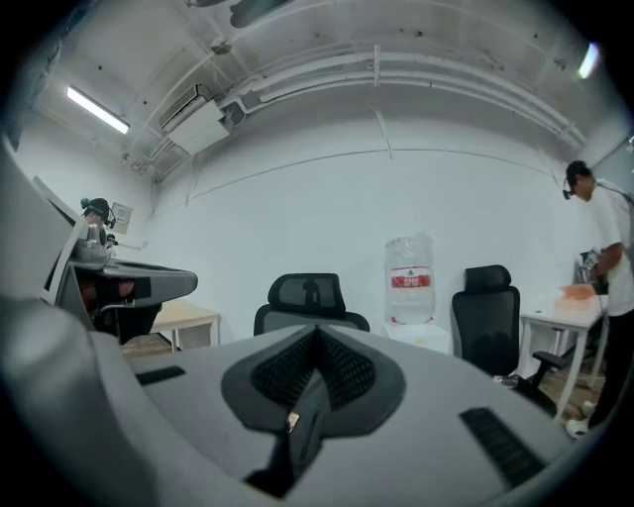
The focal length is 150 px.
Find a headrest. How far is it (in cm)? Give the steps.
Pixel: (302, 293)
Endpoints: (307, 273), (307, 313)
Span in pixels = 313 − 273 = 40 px
Actual span ≈ 16.7 cm
Depth = focal length × actual span / span in pixels = 150 × 16.7 / 40 = 62.6 cm
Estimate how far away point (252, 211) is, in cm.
123.3
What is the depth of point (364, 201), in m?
0.97
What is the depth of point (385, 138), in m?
1.00
